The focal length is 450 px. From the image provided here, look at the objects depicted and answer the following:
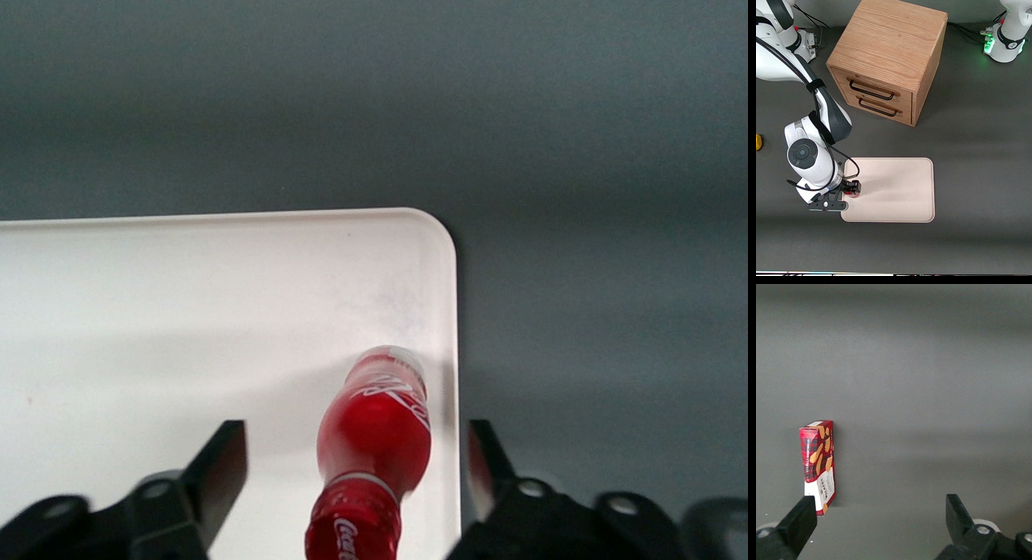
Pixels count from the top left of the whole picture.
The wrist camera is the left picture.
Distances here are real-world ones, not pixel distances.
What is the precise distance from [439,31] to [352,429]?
0.266 m

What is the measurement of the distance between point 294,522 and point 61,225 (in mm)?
269

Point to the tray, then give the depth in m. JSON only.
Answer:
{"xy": [175, 338], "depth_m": 0.318}

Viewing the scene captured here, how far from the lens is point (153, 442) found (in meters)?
0.321

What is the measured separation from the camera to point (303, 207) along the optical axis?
0.312m

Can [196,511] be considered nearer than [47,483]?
Yes

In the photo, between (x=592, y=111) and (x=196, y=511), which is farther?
(x=592, y=111)

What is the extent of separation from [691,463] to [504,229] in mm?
205

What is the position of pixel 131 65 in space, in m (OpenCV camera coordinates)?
(-0.175, -0.152, 0.314)

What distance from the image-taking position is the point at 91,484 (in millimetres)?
324

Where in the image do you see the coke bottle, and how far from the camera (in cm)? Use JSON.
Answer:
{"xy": [378, 448], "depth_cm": 17.1}

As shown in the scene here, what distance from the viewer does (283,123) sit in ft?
1.019

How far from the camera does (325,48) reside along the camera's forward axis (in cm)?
30.8

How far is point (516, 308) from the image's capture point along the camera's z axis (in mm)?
307

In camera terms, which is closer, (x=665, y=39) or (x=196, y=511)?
(x=196, y=511)

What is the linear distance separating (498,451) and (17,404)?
1.191 feet

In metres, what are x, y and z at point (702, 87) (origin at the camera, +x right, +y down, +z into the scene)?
(0.216, -0.129, 0.298)

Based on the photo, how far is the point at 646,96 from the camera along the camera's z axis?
0.300 metres

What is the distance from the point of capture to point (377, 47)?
0.307m
